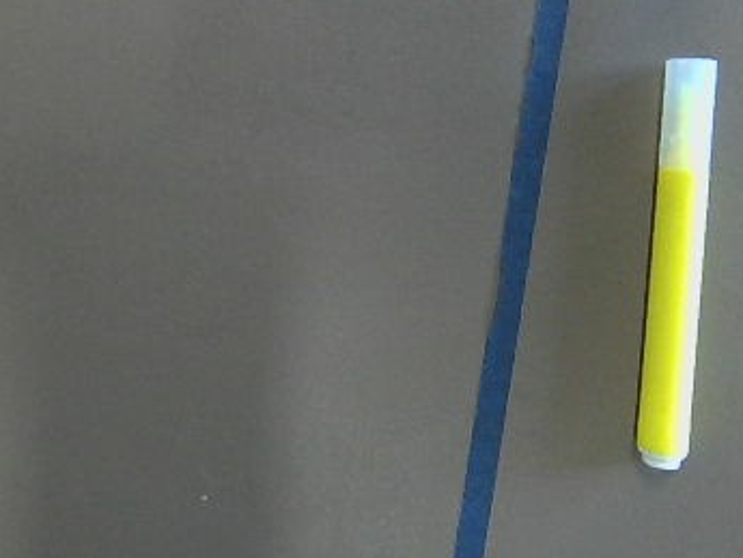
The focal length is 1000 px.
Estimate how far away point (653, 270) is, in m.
0.324
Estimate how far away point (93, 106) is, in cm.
34.6
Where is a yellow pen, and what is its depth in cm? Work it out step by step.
Position in the image: (692, 78)
Edges: (660, 468), (692, 58)
Apparent size = √((692 − 660)² + (468 − 58)²) = 411 px
True size ≈ 13.3 cm
Depth = focal length × true size / apparent size = 1000 × 13.3 / 411 = 32.4 cm
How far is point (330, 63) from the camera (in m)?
0.337
